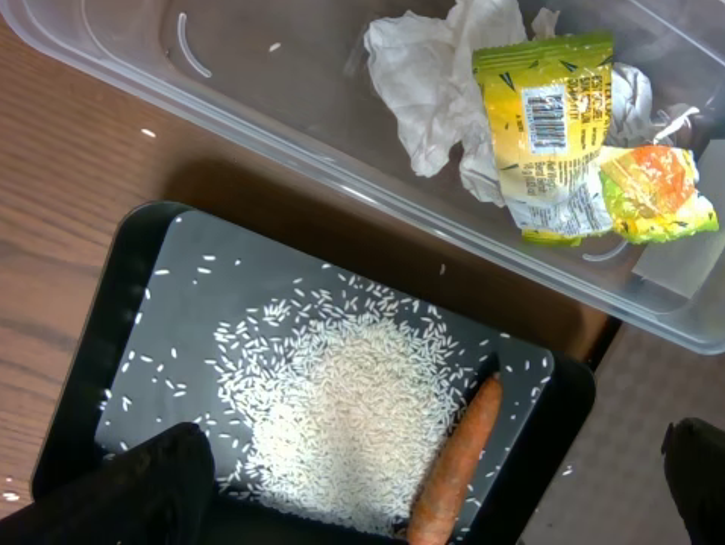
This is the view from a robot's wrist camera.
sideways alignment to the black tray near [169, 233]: 0.143 m left
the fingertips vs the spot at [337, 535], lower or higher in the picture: higher
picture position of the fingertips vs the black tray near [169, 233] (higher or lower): lower
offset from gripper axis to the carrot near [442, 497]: 0.005 m right, then 0.192 m down
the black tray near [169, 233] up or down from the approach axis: down
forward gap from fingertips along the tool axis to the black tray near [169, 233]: 0.177 m
